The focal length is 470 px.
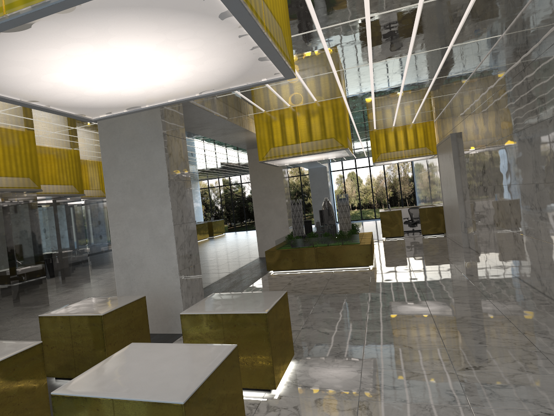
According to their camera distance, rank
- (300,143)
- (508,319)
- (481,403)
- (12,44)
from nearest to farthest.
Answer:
(12,44)
(481,403)
(508,319)
(300,143)

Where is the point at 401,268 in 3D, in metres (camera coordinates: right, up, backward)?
(3.92, -2.00, -16.84)

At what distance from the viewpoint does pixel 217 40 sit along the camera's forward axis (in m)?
4.37

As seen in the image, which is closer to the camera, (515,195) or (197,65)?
(197,65)

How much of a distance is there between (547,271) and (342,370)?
609 cm

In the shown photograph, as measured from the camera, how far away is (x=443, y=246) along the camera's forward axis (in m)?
21.9

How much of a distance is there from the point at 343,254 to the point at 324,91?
565 centimetres

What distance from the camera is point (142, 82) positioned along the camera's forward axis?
5.25m

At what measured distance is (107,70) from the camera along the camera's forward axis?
4.60 m

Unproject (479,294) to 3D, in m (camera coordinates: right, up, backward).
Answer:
(4.48, -1.99, -12.23)

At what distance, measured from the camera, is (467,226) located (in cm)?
2096

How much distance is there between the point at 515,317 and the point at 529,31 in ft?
18.2

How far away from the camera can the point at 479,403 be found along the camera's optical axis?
6224 millimetres

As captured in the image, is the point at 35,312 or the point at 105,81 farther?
the point at 35,312

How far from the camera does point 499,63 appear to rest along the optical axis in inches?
525

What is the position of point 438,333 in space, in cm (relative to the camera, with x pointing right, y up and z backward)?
(274, -222, -920)

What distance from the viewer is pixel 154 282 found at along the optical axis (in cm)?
1010

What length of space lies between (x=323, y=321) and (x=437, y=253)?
1062 centimetres

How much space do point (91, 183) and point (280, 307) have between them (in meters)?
18.5

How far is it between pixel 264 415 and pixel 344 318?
4.94m

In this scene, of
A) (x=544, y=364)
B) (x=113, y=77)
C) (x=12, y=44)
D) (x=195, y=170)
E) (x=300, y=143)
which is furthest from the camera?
(x=195, y=170)

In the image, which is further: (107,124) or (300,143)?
(300,143)

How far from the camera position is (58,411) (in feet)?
12.4
